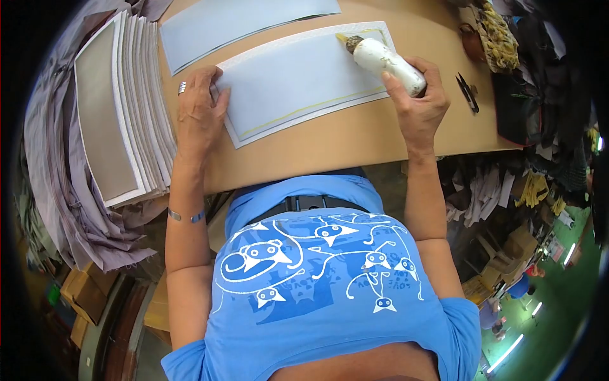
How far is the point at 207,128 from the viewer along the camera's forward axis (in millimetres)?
187

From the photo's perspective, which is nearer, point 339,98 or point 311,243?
point 311,243

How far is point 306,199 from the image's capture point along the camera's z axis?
10.12 inches

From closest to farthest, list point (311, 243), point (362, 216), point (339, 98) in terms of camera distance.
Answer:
1. point (311, 243)
2. point (362, 216)
3. point (339, 98)

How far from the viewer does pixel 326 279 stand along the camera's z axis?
0.523ft

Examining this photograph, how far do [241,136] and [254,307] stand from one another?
21.9 cm

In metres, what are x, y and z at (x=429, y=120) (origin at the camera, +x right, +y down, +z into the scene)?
(0.130, -0.087, 0.172)

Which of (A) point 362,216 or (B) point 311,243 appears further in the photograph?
(A) point 362,216

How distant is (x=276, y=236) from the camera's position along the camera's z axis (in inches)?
7.16

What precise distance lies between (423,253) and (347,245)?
0.142 m

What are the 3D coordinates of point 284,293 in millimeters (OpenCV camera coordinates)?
(-23, 80, 151)

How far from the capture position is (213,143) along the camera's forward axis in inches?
8.04

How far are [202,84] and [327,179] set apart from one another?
21.5cm

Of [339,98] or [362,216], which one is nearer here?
[362,216]

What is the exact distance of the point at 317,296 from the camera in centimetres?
15.3

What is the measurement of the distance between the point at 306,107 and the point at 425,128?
16.0cm

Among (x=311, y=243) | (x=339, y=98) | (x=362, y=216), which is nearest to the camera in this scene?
(x=311, y=243)

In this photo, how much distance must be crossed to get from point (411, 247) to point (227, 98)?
0.290 m

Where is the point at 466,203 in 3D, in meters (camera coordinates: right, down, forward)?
(0.741, 0.020, 0.716)

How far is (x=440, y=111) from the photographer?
0.529 ft

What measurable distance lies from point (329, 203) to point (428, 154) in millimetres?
147

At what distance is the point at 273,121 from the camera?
25.4cm

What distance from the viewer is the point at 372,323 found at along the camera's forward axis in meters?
0.137
